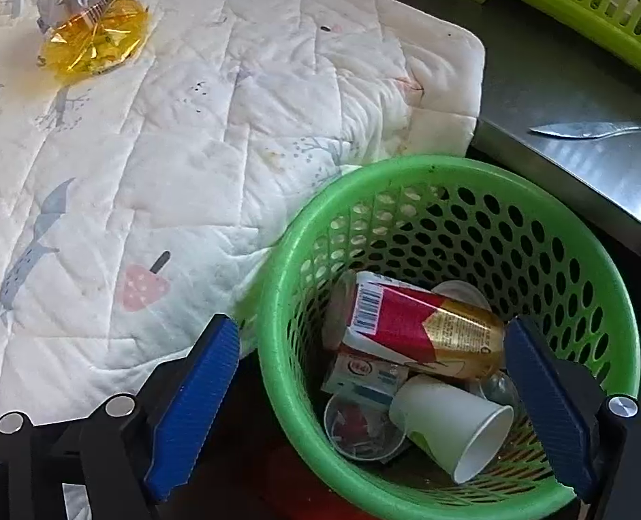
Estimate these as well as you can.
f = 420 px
Q: I'd like to know which is nearer the camera: the spot at pixel x=192, y=330 or the spot at pixel x=312, y=247.
A: the spot at pixel x=192, y=330
Q: How far from the camera would you say the spot at pixel x=32, y=120 is?
A: 0.252 meters
Q: Can you measure the spot at pixel x=32, y=120 to the spot at pixel x=48, y=197?
A: 0.088 meters
Q: quick q: the spot at pixel x=600, y=172 farther from cam than the spot at pixel x=166, y=284? (Y/N)
A: Y
Q: I need to know: is the spot at pixel x=135, y=84 nearer the camera than the spot at pixel x=48, y=197 is? (Y/N)
A: N
